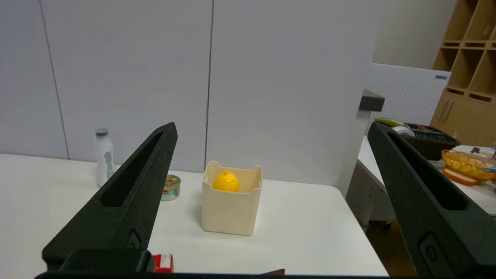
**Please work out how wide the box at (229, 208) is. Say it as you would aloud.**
eleven centimetres

